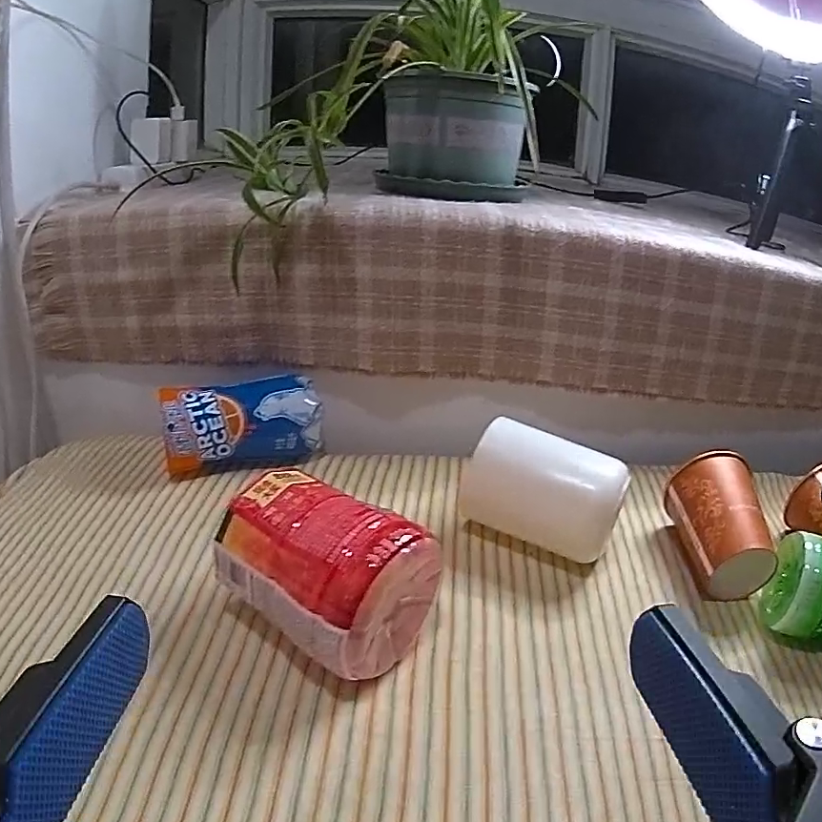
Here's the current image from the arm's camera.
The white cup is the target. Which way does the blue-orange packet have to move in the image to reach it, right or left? right
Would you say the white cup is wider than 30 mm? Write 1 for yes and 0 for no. 1
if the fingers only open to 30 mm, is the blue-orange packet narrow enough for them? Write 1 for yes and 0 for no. 0
